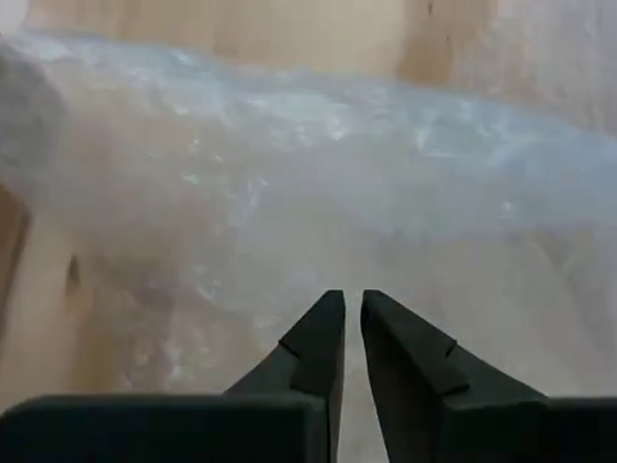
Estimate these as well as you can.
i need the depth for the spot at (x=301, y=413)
34 mm

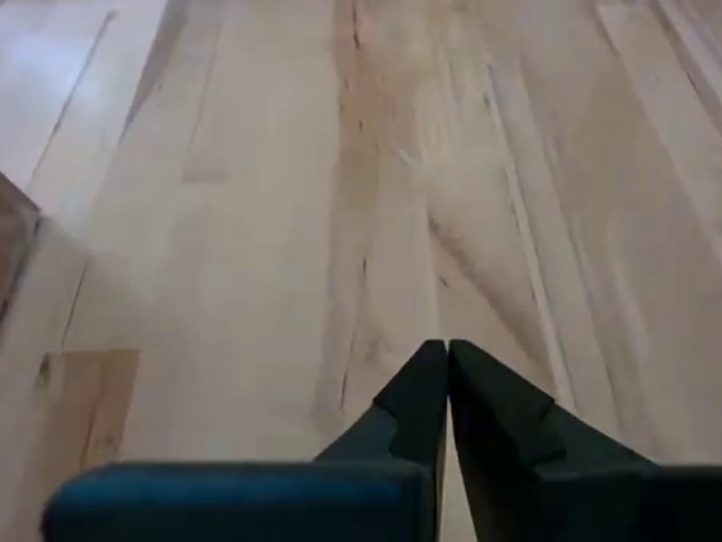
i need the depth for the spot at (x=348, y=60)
333 mm

